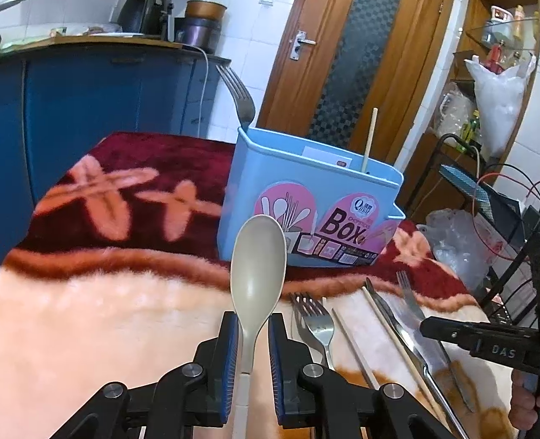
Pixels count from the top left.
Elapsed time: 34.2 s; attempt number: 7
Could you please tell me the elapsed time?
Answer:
The elapsed time is 34.2 s.
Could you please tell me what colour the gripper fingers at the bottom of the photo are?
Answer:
The gripper fingers are black.
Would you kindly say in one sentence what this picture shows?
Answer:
The picture shows a robotic gripper with a spoon in front of a utensil box, with more utensils lying on a cloth-covered surface.
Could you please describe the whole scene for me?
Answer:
A utensil box stands on a surface covered with a patterned cloth, with forks and other utensils lying in front of it and a few standing inside it. A spoon is held up close to the camera between dark gripper fingers. Behind are a wooden door, white tiles, a cabinet and some shelves with bags hanging nearby.
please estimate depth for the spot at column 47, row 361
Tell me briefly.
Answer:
The depth is 3.8 inches.
